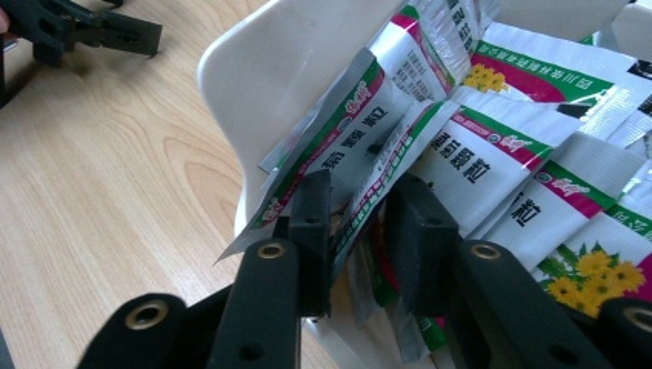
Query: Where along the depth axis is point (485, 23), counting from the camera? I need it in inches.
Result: Approximately 5.8 inches
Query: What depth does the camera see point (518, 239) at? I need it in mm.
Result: Approximately 93 millimetres
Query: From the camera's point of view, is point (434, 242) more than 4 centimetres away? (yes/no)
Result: Yes
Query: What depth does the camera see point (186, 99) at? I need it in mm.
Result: Approximately 235 millimetres
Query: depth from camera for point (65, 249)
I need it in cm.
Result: Approximately 19.1 centimetres
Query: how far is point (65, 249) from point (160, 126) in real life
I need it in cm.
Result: Approximately 9.3 centimetres
